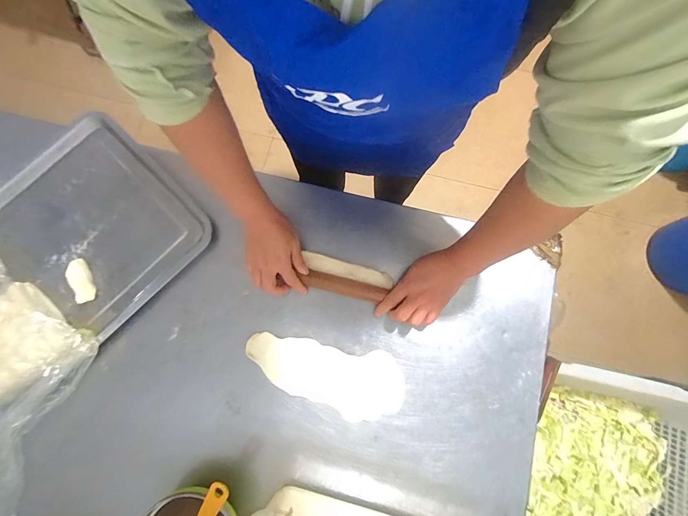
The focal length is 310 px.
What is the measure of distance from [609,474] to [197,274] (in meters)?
0.89

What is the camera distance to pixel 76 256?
0.53 metres

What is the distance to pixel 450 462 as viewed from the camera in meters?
0.47

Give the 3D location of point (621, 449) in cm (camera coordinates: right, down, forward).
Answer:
(59.4, 41.1, 67.3)

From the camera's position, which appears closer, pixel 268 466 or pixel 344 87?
pixel 344 87

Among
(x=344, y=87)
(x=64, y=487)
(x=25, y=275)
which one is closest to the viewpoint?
(x=344, y=87)

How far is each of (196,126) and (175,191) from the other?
22.2 centimetres

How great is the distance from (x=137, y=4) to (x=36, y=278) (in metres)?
0.51

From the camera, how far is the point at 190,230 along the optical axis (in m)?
0.54

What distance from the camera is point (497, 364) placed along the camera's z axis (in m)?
0.49

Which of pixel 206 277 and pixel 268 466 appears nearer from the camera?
pixel 268 466

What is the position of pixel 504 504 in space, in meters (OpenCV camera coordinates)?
(0.232, 0.356, 0.453)

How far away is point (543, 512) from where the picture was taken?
0.61m

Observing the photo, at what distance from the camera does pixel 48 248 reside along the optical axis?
534 mm

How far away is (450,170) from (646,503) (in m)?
1.12

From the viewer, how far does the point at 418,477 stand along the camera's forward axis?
1.539 ft

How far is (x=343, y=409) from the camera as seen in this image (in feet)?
1.60

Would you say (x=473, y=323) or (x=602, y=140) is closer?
(x=602, y=140)

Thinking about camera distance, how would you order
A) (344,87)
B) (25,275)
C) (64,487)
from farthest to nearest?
(25,275) → (64,487) → (344,87)

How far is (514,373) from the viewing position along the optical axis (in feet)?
1.62

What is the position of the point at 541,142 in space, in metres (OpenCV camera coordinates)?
(0.173, -0.101, 0.275)

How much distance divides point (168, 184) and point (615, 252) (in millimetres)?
1630

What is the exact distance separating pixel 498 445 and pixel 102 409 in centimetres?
60.0
